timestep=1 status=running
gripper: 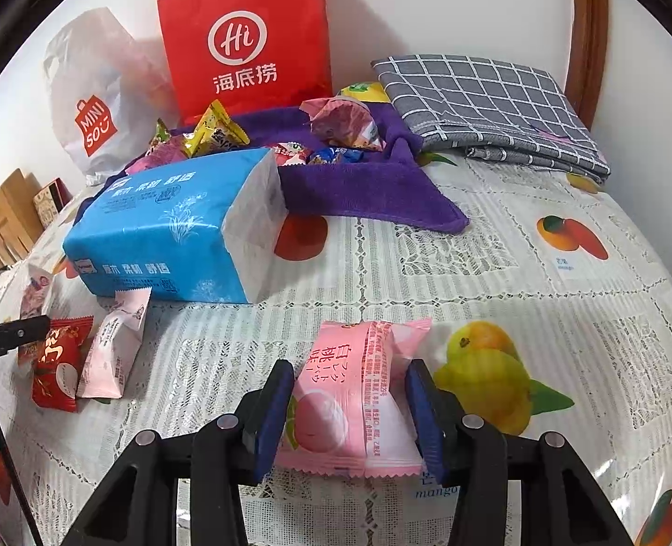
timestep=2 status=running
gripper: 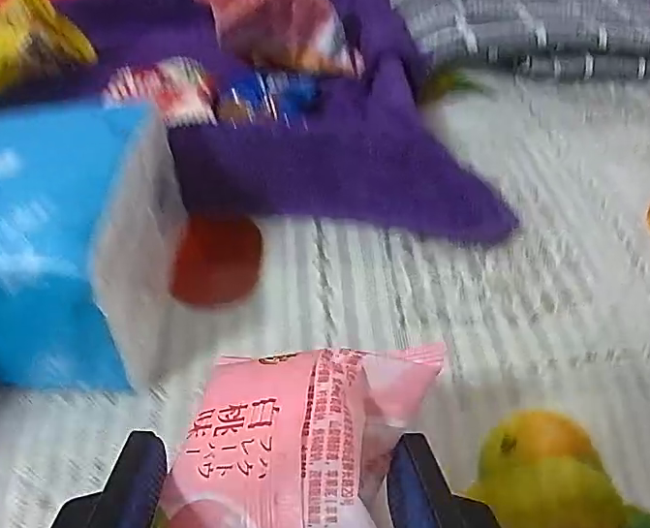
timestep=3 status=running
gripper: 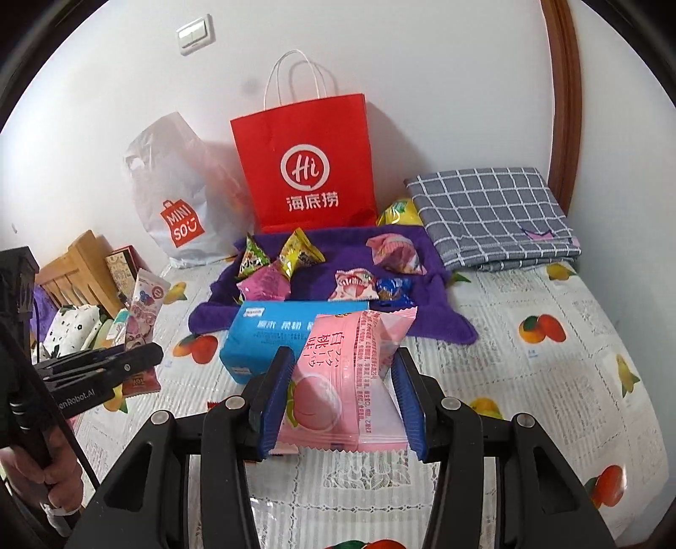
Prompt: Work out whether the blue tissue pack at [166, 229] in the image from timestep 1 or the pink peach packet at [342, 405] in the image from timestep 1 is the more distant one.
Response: The blue tissue pack

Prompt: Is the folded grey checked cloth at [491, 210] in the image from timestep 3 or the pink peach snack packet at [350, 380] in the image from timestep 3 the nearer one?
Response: The pink peach snack packet

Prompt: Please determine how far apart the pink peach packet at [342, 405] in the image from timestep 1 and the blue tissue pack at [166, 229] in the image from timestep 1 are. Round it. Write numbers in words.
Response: Eleven centimetres

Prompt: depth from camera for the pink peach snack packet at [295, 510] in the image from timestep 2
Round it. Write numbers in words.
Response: Nine centimetres

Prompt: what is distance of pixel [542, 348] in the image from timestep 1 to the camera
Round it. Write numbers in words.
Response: Twelve centimetres

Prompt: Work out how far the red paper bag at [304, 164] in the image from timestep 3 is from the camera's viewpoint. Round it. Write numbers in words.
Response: Forty centimetres

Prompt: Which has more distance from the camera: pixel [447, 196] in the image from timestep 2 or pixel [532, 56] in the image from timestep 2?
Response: Pixel [532, 56] in the image from timestep 2

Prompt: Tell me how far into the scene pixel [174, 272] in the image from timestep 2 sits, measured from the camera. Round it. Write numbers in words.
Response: Twenty-two centimetres

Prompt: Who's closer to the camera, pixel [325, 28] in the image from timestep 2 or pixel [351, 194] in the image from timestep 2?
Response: Pixel [351, 194] in the image from timestep 2

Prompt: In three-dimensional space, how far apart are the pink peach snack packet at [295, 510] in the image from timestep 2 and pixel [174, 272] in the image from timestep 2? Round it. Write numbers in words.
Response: Fourteen centimetres

